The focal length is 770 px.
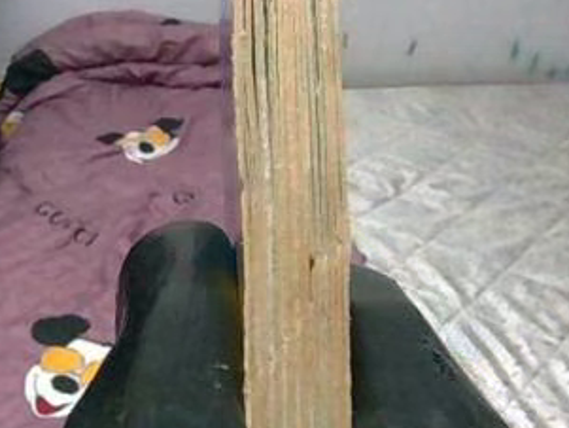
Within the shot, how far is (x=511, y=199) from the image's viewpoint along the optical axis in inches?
39.13

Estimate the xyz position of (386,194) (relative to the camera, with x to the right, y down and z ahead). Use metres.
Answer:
(0.127, -0.025, 0.996)

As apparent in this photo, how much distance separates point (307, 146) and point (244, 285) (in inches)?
0.54

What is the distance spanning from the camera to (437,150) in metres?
1.124

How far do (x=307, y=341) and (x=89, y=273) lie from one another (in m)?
0.755

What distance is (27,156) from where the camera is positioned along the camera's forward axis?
3.345ft

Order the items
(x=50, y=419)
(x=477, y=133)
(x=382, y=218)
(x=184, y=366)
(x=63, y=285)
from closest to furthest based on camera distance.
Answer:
(x=184, y=366) → (x=50, y=419) → (x=63, y=285) → (x=382, y=218) → (x=477, y=133)

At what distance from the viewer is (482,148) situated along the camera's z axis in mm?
1134

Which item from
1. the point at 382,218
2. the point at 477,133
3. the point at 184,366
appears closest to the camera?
the point at 184,366

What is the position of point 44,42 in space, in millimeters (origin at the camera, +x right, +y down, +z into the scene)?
(-389, -277, 1215)

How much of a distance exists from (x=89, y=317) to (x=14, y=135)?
0.493 metres

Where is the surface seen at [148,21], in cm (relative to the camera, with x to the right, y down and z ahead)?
(-22.1, -31.0, 123.0)

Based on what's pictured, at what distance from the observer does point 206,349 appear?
0.066 m

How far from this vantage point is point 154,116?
44.37 inches

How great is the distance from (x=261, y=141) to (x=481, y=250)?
2.752 ft

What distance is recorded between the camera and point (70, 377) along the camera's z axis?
2.162 ft

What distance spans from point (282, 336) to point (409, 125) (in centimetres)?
117.3

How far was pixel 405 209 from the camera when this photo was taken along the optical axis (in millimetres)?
961

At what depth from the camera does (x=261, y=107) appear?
71 mm

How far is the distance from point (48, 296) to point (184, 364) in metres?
0.735

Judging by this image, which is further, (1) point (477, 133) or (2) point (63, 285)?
(1) point (477, 133)

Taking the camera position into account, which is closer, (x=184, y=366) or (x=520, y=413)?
(x=184, y=366)

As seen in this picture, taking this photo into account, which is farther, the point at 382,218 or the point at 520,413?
the point at 382,218
